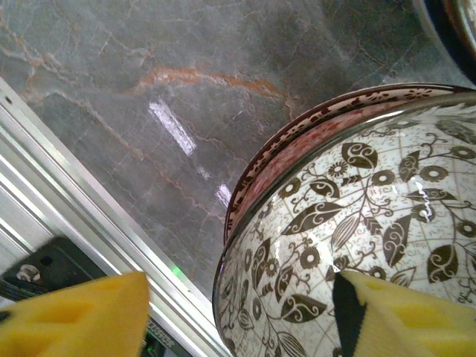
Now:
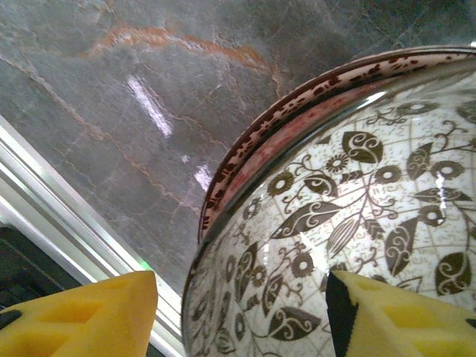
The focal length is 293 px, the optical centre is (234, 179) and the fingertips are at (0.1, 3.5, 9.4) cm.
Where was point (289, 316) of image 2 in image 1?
[298, 302]
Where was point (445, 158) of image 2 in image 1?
[432, 163]
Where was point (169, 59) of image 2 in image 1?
[198, 92]
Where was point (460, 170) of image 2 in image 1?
[445, 174]
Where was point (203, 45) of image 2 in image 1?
[226, 80]
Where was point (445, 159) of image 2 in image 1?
[431, 164]
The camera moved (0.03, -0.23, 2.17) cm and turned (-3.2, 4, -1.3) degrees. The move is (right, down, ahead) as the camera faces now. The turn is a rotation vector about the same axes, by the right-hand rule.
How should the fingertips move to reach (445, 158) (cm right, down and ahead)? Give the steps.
Same point in image 1: (432, 163)
Lens distortion: small
Corrected for the turn = (432, 163) rotated by (3.2, -4, 1.3) degrees = (405, 152)
Parallax in x = 405 − 445 = -40 px
Pixels from centre = 405 − 234 = 171 px
Depth = (focal length × move right − pixels from centre × move ahead) ÷ parallax = (293 × 0.03 − 171 × 2.17) ÷ (-40) = (8.79 − 371.07) ÷ (-40) = -362.28 ÷ (-40) = 9.1 cm
Right of the camera = (x − centre x) × depth ÷ focal length = (445 − 234) × 9.1 ÷ 293 = 6.6 cm
Down from the camera = (y − centre y) × depth ÷ focal length = (158 − 179) × 9.1 ÷ 293 = -0.7 cm
From the fingertips = (right, down, depth) − fingertips = (6.6, -0.7, 9.1) − (0.1, 3.5, 9.4) = (6.5, -4.2, -0.3) cm
Between the fingers? no
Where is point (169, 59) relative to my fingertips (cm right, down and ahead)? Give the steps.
Same point in image 1: (198, 92)
Lens distortion: small
Corrected for the turn = (198, 92) rotated by (3.2, -4, 1.3) degrees = (178, 72)
Parallax in y = 72 − 59 = 13 px
Pixels from centre = 72 − 179 = -107 px
Depth = (focal length × move down − pixels from centre × move ahead) ÷ parallax = (293 × (-0.23) − (-107) × 2.17) ÷ 13 = (-67.39 − (-232.19)) ÷ 13 = 164.8 ÷ 13 = 12.7 cm
Right of the camera = (x − centre x) × depth ÷ focal length = (169 − 234) × 12.7 ÷ 293 = -2.8 cm
Down from the camera = (y − centre y) × depth ÷ focal length = (59 − 179) × 12.7 ÷ 293 = -5.2 cm
From the fingertips = (right, down, depth) − fingertips = (-2.8, -5.2, 12.7) − (0.1, 3.5, 9.4) = (-2.9, -8.7, 3.3) cm
Between the fingers? no
